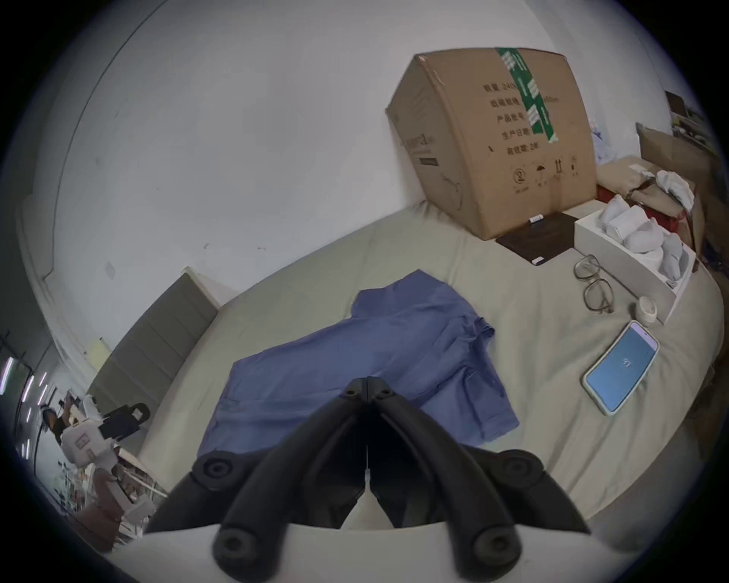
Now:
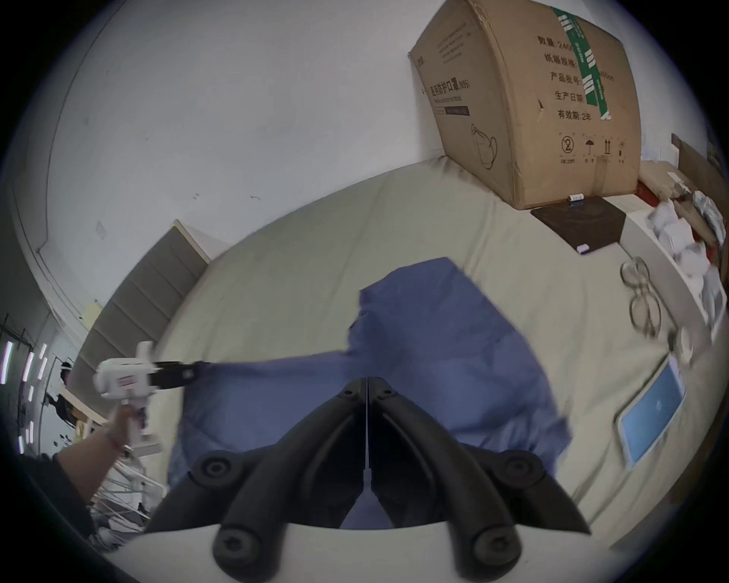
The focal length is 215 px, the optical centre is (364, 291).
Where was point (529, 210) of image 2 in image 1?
[494, 238]
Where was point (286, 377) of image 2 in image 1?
[307, 389]
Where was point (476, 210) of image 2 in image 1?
[450, 246]
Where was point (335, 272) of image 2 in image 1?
[340, 307]
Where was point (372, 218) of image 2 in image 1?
[367, 262]
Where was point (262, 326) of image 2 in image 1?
[282, 355]
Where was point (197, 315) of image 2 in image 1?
[214, 353]
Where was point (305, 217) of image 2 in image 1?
[308, 265]
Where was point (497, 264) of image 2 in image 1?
[465, 286]
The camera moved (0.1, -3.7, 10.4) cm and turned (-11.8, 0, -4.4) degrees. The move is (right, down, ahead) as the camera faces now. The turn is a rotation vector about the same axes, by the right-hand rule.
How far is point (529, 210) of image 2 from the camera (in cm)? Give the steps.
Same point in image 1: (494, 238)
Lens distortion: too large to triangulate
Estimated depth ≈ 35.6 cm
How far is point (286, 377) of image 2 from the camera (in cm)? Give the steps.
Same point in image 1: (307, 389)
Lens distortion: too large to triangulate
Estimated depth ≈ 31.1 cm
